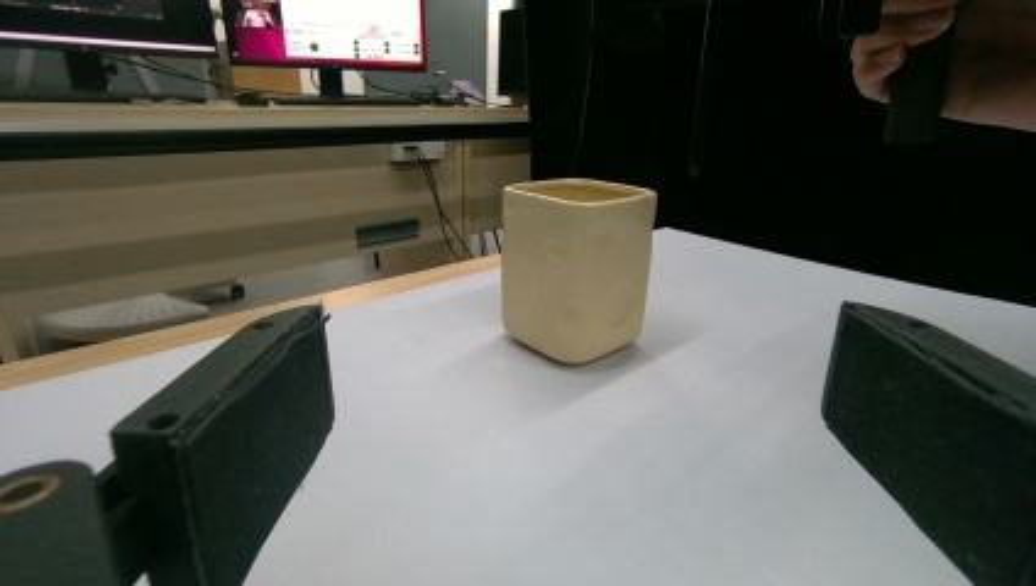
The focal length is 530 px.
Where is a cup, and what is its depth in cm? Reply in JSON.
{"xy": [577, 220], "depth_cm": 30.8}
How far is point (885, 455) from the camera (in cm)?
8.0
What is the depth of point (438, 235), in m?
1.710
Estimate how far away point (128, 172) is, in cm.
114.4
